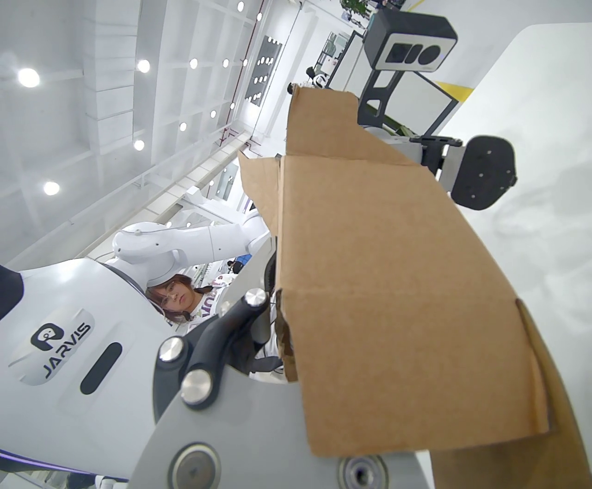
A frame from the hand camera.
How far is pixel 251,286 from me, looking through this camera? Use a full sentence. The depth of pixel 251,286 is 0.09 meters.
I need the actual distance from pixel 308,105 to pixel 350,210, not the on-screen one. Use a full sentence. The distance from pixel 308,105 to pixel 350,210 is 0.06 meters.
Which object has the greater depth, pixel 350,210 or pixel 308,105? Use a full sentence. Of pixel 350,210 and pixel 308,105, the more remote from the camera is pixel 308,105.
Camera distance of pixel 124,110? Use a full sentence. The distance from the camera to pixel 124,110 is 3.96 meters.
